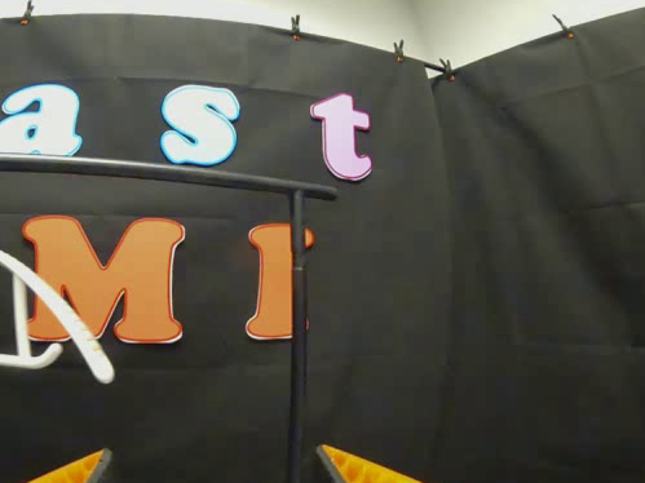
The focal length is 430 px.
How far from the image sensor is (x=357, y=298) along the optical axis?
3.604 ft

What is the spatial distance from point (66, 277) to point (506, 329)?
1.161 meters

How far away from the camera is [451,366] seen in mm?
1213

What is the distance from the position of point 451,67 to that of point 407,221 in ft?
2.543

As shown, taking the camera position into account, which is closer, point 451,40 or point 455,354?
point 455,354

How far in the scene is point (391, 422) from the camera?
112.4 cm

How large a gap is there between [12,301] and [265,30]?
3.649 ft

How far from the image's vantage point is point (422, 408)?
1.174m

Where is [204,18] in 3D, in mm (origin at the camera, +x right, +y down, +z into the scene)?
(-293, -760, 1025)

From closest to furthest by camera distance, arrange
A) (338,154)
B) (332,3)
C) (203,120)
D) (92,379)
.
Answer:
(92,379) → (203,120) → (338,154) → (332,3)

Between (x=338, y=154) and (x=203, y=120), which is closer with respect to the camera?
(x=203, y=120)

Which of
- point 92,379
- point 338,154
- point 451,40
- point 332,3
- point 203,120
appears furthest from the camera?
point 451,40

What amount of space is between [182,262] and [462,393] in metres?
0.937

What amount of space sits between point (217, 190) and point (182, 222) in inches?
4.92

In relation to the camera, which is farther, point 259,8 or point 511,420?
point 259,8

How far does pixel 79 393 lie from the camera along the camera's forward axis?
78.1 centimetres

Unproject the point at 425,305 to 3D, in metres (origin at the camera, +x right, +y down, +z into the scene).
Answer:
(0.316, 0.207, 1.194)

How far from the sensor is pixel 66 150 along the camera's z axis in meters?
0.822

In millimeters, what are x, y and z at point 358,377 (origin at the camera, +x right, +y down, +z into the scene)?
(116, 420, 1086)

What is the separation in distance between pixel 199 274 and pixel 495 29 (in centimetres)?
162.6

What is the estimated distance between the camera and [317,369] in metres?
1.033

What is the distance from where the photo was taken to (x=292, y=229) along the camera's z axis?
0.484 metres

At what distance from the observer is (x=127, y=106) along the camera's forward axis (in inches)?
35.25
